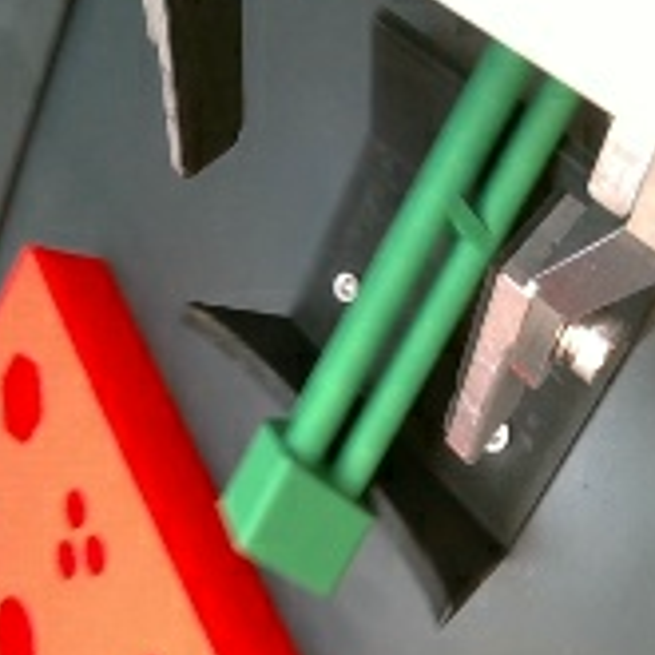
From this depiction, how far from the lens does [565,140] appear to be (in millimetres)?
210

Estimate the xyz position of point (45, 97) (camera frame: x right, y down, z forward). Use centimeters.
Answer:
(-17.3, -10.6, 37.8)

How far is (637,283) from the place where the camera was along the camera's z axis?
0.099 metres

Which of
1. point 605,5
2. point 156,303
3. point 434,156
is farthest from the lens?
point 156,303

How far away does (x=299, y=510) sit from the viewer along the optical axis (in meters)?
0.184

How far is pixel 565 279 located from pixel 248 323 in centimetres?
15.5

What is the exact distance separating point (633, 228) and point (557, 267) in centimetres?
1.2

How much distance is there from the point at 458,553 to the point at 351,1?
0.601 feet

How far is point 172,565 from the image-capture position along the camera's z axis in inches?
10.02

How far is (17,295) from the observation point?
1.011 feet

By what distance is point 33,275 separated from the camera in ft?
0.994

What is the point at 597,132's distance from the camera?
23.1 cm

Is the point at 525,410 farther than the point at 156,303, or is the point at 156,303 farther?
the point at 156,303

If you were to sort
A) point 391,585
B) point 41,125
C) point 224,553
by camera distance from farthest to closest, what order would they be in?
point 41,125 → point 224,553 → point 391,585

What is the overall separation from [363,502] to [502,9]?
14.5 cm

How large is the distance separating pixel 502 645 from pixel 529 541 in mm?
33

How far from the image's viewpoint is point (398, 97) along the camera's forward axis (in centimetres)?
24.4

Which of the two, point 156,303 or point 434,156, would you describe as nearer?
point 434,156

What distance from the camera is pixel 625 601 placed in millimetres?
220

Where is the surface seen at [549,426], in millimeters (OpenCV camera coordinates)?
(80, 27, 227)

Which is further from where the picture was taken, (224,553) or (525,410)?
(224,553)

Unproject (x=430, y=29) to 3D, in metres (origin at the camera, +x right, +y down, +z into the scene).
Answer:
(0.042, -0.091, 0.263)

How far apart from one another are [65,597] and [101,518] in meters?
0.041
